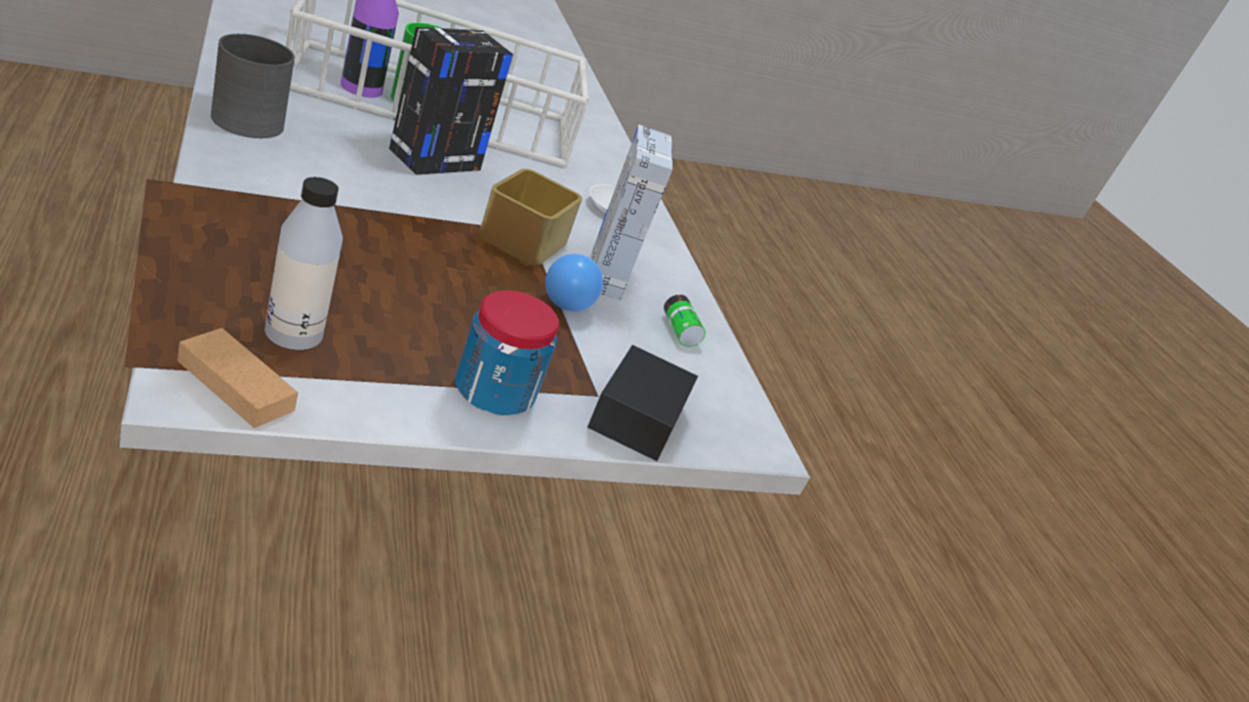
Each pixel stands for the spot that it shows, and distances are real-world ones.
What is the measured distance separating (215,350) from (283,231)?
4.63 inches

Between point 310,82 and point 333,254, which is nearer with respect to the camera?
point 333,254

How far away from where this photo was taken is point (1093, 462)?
323.1 centimetres

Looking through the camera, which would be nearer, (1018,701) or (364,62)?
(364,62)

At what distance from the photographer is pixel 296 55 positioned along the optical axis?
1368 mm

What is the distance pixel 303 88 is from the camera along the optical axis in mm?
1336

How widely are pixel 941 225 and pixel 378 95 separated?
3652mm

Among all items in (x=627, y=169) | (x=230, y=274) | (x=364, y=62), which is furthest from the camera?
(x=364, y=62)

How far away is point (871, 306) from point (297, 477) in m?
2.281

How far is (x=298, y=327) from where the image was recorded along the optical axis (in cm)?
89.9

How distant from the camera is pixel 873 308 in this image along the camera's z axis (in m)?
3.614

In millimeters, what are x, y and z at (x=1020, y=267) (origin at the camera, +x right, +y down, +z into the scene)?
(1797, -379, 4473)

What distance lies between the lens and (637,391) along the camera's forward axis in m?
0.962

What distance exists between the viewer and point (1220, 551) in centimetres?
304.5

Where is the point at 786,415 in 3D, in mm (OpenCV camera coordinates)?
(469, 187, 2845)

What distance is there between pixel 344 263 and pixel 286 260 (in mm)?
189

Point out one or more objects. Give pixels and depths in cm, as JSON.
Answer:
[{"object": "box", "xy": [449, 99], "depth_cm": 122.3}, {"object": "mug", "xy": [252, 86], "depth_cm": 116.2}]

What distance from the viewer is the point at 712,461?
0.989 m
